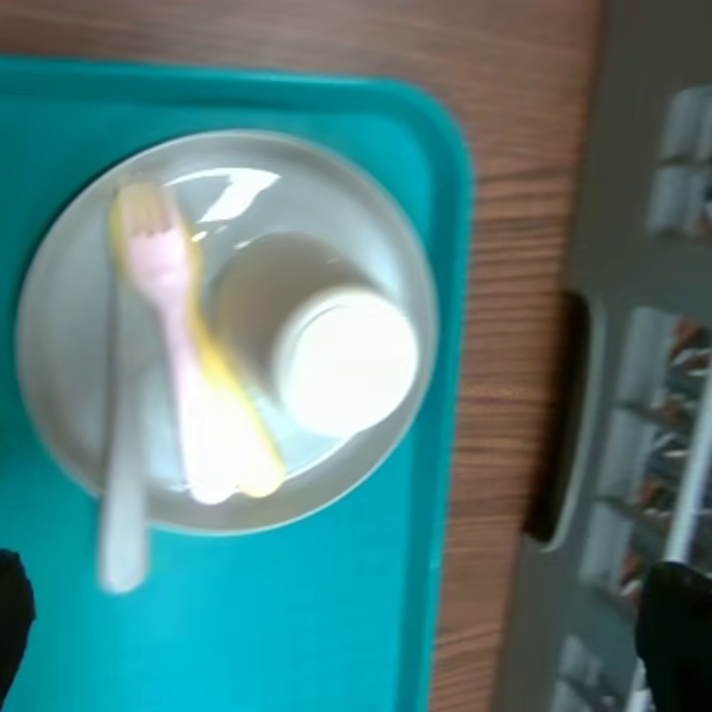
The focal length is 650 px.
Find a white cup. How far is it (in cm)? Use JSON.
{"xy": [319, 337], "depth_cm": 22.2}
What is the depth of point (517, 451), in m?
0.38
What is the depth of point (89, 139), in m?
0.26
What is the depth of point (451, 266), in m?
0.31
